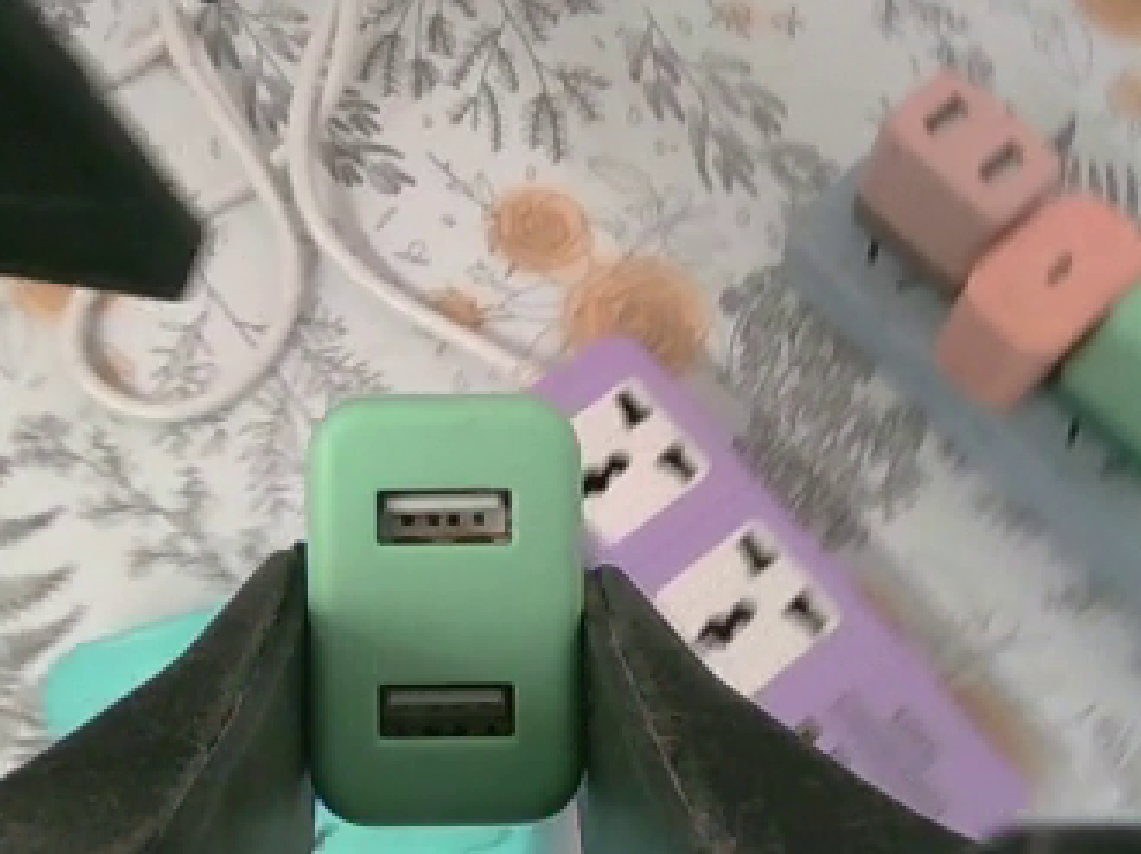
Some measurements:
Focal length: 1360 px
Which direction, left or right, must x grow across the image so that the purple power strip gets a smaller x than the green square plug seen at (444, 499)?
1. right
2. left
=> 2.
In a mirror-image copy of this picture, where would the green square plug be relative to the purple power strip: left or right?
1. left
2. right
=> 2.
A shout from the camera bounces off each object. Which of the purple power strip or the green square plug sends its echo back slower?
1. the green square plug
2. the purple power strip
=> 2.
